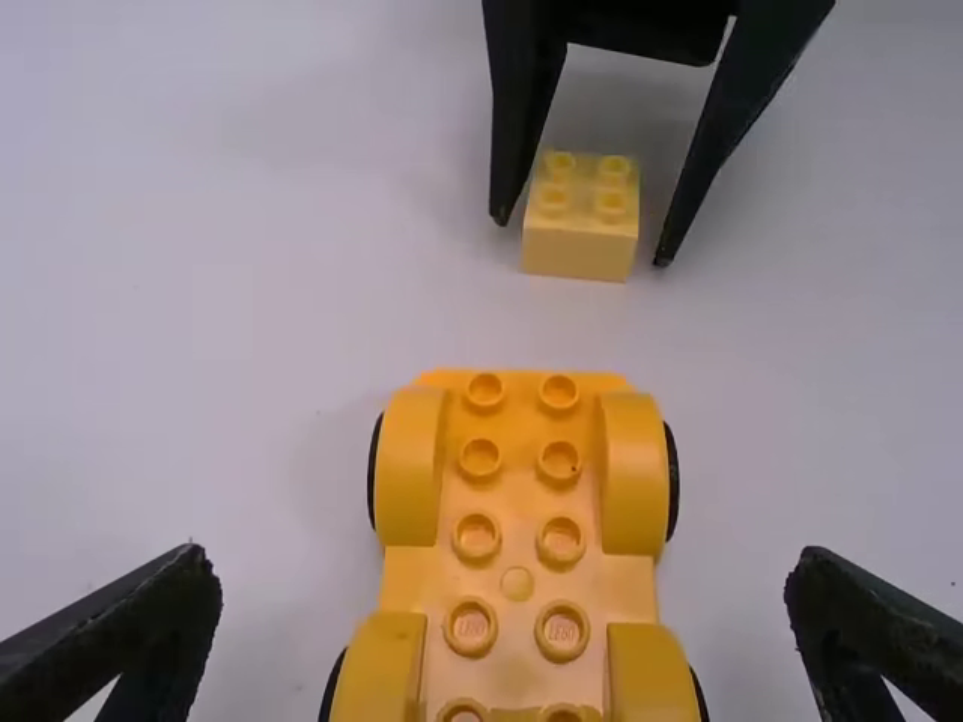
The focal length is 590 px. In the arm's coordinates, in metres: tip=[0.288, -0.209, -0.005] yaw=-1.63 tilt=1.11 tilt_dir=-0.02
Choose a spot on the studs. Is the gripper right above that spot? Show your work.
Studs: pixel (476, 537)
Spot straight below the gripper: (503, 603)
Error right in the picture ~ -0.005 m
Error up in the picture ~ 0.013 m
Picture right, in the arm's axes = (cos(yaw), sin(yaw)) = (cos(-1.63), sin(-1.63)) = (-0.059, -0.998)
Picture up, in the arm's axes = (-sin(yaw), cos(yaw)) = (0.998, -0.059)
Move = error right * picture right + error up * picture up = -0.005 * (-0.059, -0.998) + 0.013 * (0.998, -0.059) = (0.013, 0.004) m
New position = tip + move = (0.288, -0.209) + (0.013, 0.004) = (0.301, -0.205) m
Distance to move = sqrt(0.013**2 + 0.004**2) = 0.014 m
Lined up (within 0.02 m)? 0.014 < 0.02, so yes
